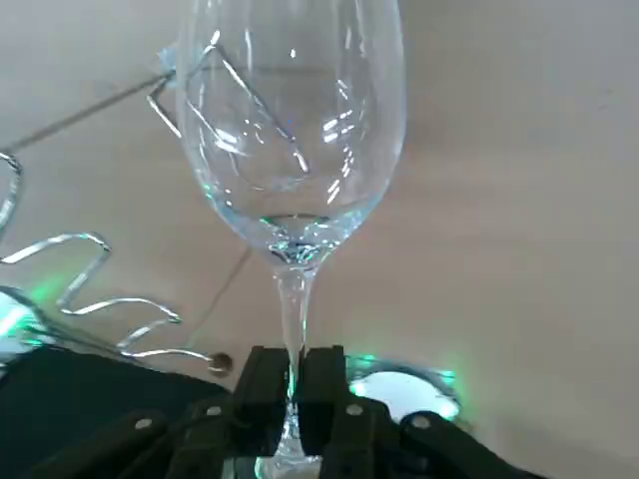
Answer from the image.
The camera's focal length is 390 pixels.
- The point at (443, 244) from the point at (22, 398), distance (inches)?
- 46.9 inches
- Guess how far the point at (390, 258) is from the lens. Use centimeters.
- 51.2 centimeters
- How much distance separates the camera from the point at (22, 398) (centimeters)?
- 103.8 centimeters
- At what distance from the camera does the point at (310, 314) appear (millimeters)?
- 647 millimeters
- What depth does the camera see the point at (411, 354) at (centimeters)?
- 63.0 centimeters
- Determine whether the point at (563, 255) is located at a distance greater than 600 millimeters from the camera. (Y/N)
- N
